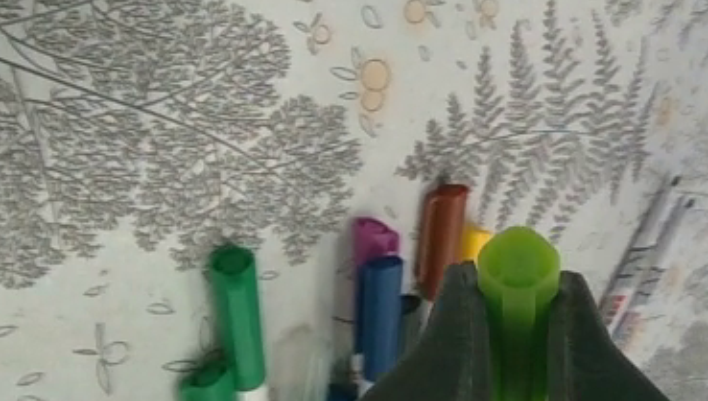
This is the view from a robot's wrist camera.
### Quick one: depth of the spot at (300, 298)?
0.263 m

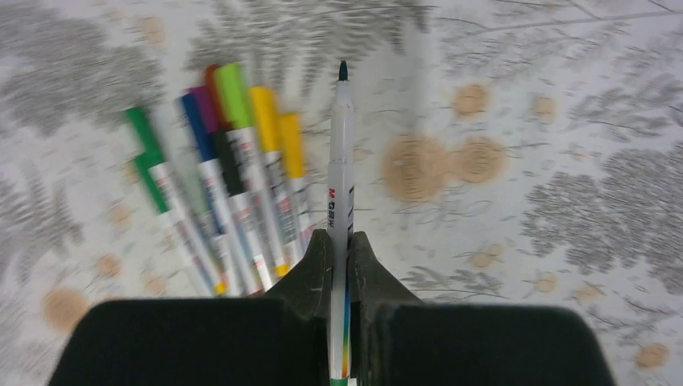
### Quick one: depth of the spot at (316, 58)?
0.220 m

